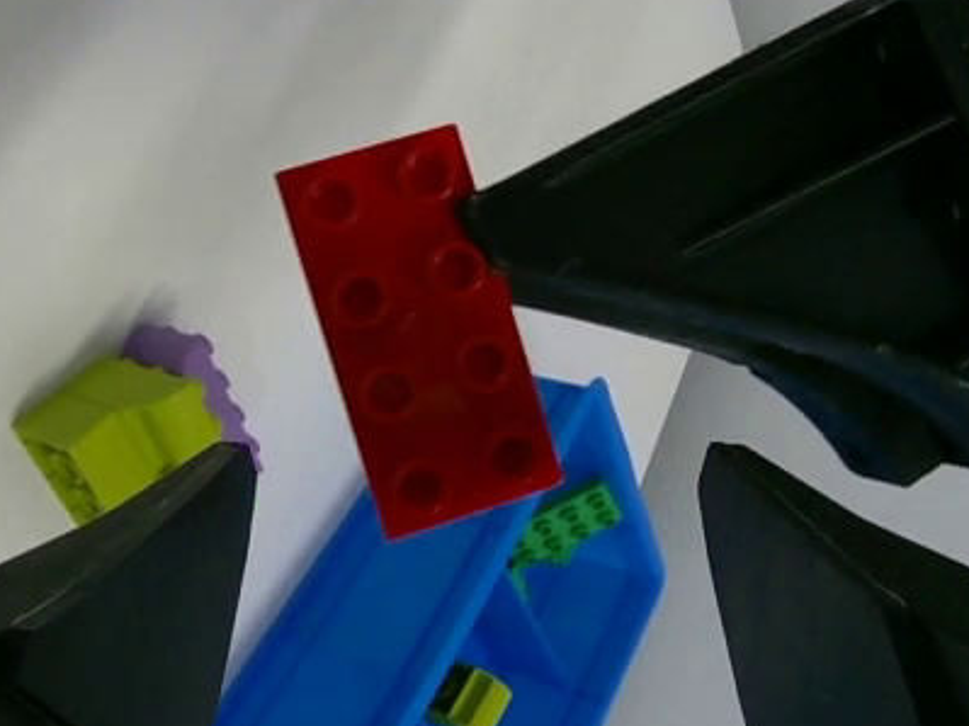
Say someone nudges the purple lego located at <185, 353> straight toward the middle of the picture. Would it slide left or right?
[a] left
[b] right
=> b
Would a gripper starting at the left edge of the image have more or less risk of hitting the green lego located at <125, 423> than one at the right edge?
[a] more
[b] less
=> a
